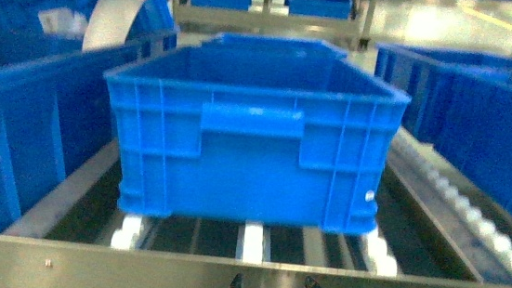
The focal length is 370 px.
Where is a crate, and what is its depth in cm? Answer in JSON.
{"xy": [255, 138], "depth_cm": 39.0}
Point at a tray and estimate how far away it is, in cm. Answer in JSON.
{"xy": [250, 176], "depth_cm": 41.4}
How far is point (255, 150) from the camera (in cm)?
39.7
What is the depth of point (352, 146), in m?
0.39
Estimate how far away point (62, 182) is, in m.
0.47
